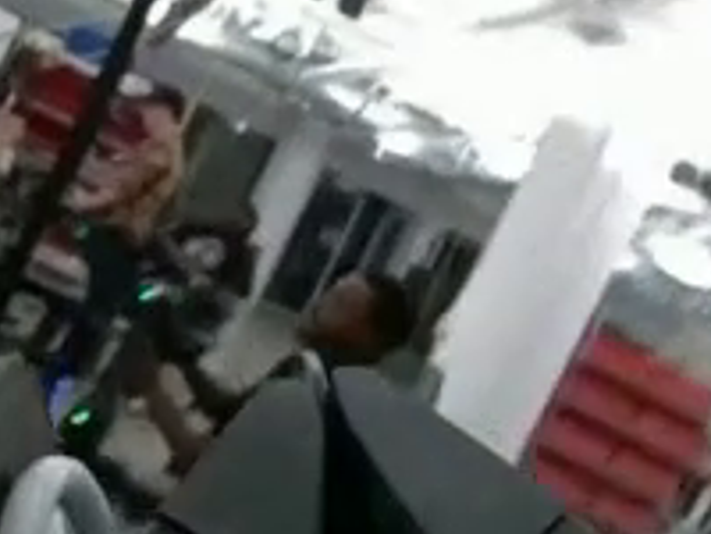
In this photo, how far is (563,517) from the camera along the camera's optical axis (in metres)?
0.08

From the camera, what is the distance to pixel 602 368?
208.41 inches

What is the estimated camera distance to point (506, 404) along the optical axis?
5.05 m

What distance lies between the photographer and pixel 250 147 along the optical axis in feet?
17.16

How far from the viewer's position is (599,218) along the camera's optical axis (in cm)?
504.8

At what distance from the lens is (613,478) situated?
209.96 inches

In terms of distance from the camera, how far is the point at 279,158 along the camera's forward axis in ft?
17.24

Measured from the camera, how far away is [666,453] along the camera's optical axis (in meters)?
5.35

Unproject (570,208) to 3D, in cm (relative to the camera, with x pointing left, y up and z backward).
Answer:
(-88.9, 25.4, -504.4)

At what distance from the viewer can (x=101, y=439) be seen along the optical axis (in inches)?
100.43

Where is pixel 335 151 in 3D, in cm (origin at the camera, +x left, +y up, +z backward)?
(10.7, 53.1, -529.2)
